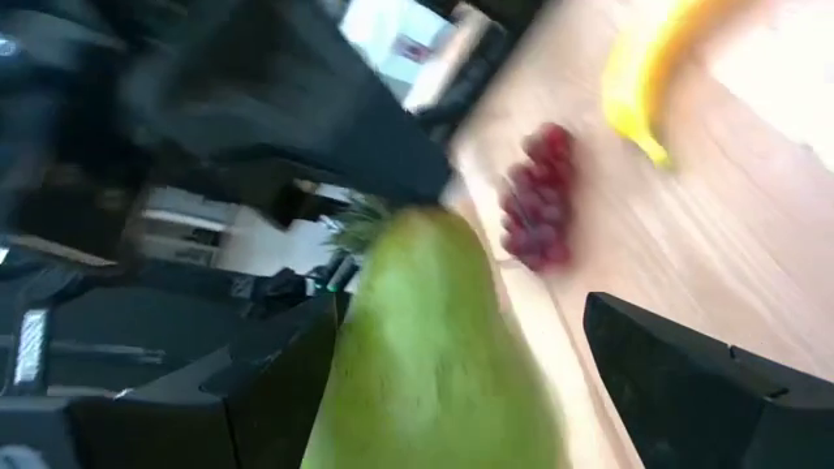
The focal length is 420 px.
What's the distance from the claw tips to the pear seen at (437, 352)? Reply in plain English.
The distance from the fingertips to the pear seen at (437, 352) is 0.5 in.

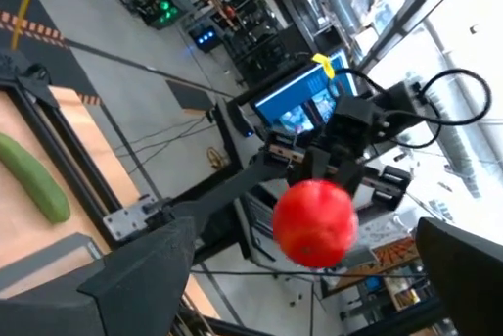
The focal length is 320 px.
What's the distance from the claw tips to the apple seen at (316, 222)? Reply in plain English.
The distance from the fingertips to the apple seen at (316, 222) is 6.3 in.

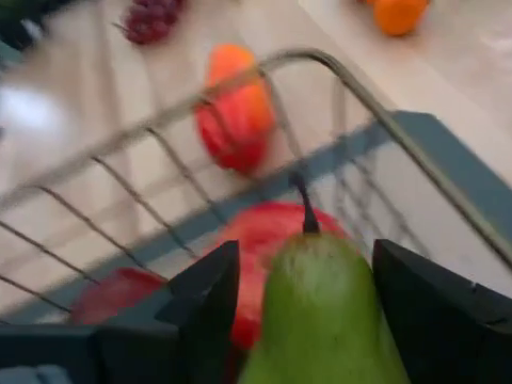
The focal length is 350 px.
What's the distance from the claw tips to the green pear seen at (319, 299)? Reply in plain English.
The distance from the fingertips to the green pear seen at (319, 299) is 1.1 in.

